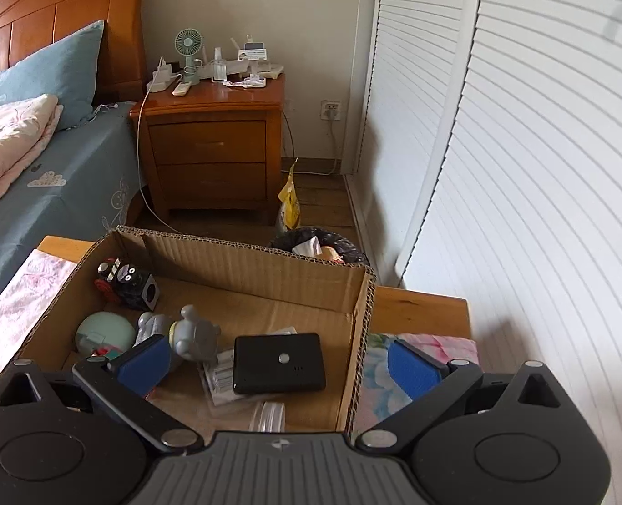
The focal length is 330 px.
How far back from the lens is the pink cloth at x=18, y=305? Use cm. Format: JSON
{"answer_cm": 28.9}
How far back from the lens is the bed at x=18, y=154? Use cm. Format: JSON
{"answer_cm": 63.9}
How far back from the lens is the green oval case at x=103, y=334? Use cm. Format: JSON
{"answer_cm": 24.3}
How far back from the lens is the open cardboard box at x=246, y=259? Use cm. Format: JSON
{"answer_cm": 28.8}
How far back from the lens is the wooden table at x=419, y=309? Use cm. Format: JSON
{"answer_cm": 33.7}
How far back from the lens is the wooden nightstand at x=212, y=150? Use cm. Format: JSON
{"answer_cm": 101.0}
